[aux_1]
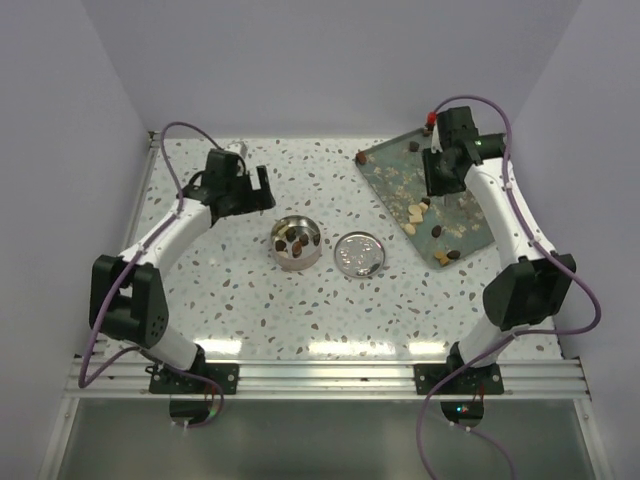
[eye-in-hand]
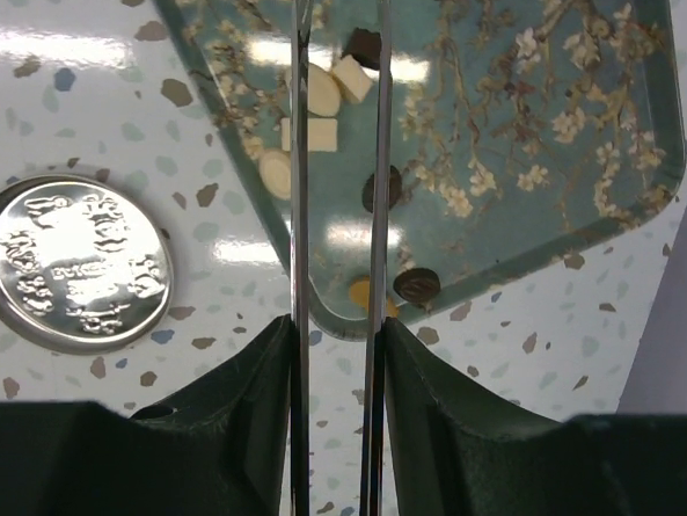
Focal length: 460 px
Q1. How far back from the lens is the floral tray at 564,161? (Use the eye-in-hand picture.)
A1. Estimated at 13.6 inches.

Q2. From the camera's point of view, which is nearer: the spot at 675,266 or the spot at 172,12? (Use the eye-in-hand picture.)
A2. I'd say the spot at 172,12.

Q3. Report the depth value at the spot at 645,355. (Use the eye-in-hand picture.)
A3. 16.6 inches, roughly.

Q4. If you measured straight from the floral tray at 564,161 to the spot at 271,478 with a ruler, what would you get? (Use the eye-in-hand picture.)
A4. Somewhere around 13.1 inches.

